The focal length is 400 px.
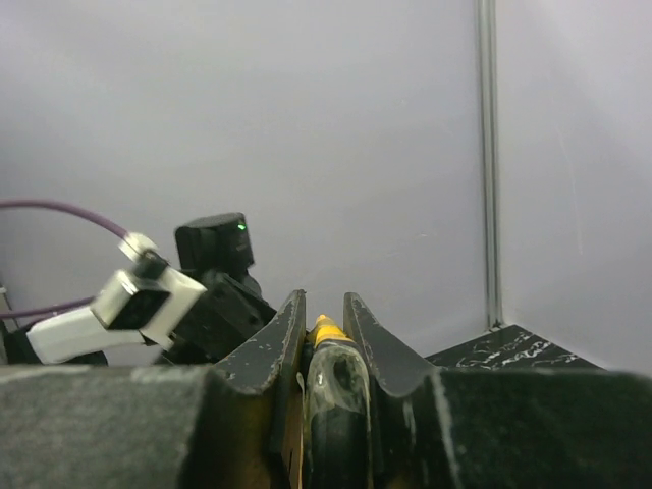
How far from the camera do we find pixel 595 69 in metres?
0.688

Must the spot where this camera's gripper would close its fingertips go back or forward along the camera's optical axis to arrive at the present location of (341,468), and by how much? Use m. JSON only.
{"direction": "back", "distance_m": 0.079}

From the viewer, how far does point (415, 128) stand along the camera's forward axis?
87.7 centimetres

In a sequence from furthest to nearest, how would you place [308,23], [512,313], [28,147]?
1. [512,313]
2. [308,23]
3. [28,147]

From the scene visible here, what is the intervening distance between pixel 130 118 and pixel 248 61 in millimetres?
229

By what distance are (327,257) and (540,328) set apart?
0.551 m

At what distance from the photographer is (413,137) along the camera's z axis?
879 millimetres

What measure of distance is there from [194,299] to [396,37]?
73.2 cm

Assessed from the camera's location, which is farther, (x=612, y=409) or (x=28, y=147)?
(x=28, y=147)

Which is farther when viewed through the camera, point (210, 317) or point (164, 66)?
point (164, 66)

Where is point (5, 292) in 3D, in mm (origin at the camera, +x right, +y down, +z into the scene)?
(-546, 74, 664)

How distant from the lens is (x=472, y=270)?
1.026 m

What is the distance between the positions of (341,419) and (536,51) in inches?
36.20

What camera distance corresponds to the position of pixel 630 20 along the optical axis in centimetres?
62.6

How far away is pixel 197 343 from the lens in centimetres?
31.2

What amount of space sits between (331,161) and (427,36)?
338 millimetres

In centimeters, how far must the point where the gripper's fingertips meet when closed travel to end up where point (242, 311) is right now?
16.8

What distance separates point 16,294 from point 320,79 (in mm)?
665

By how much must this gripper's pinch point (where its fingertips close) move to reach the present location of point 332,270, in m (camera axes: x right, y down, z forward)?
(0.007, 0.028, 0.731)

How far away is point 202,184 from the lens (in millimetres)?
741

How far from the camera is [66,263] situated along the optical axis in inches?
27.08

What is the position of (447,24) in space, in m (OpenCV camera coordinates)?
(0.253, -0.481, 0.849)

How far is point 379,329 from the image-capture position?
4.11 inches

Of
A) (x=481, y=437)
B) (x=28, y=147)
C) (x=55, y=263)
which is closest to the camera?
(x=481, y=437)

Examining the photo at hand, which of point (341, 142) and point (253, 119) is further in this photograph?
point (341, 142)

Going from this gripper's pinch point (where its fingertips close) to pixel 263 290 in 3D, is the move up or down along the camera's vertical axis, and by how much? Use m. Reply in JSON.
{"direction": "down", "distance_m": 0.068}

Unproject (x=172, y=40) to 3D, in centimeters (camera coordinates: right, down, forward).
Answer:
(-26.8, -35.5, 67.2)
